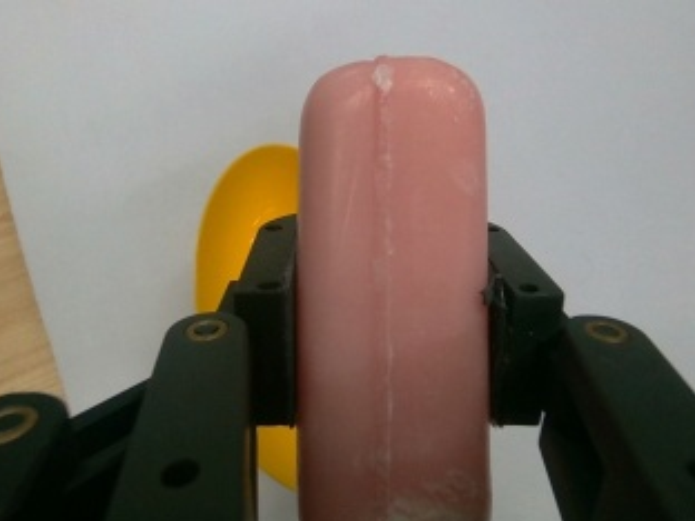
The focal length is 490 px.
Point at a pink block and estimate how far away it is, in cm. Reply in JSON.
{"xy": [390, 210], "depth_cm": 7.8}
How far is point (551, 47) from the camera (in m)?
0.272
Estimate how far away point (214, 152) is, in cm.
24.5
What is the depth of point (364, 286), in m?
0.078
